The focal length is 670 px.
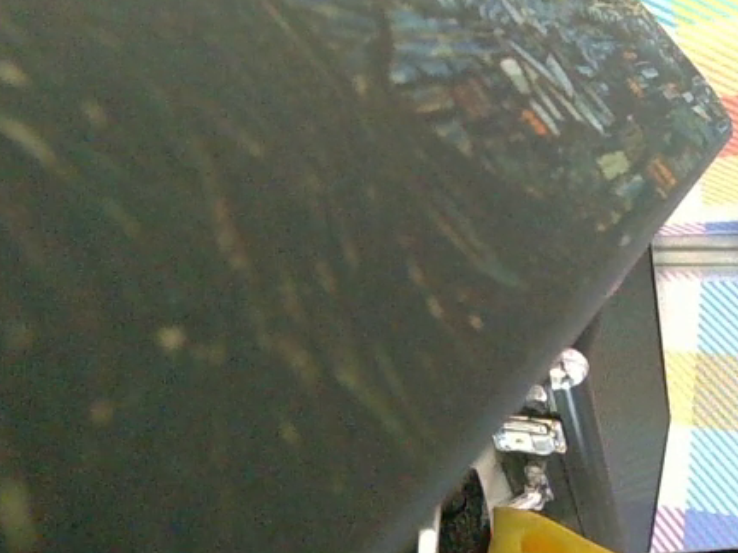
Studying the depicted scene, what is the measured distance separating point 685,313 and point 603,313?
1.595 ft

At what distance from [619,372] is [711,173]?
1.169 ft

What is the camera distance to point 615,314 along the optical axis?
0.380 m

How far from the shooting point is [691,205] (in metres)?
0.700

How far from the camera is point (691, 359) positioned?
2.439ft

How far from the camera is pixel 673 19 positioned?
489 millimetres

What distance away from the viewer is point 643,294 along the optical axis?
0.457 m

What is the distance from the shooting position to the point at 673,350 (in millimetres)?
756

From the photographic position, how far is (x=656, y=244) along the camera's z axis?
0.782 metres

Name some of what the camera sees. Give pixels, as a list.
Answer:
- painted tin [234, 234]

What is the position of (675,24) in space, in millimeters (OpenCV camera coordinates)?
(232, -191, 493)

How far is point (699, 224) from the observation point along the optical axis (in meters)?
0.730

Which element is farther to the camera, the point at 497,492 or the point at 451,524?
the point at 497,492

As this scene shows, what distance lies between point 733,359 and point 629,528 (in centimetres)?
38.8

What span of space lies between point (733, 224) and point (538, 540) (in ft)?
2.446

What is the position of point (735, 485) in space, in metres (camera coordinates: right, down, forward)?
(0.386, 0.221, 0.664)
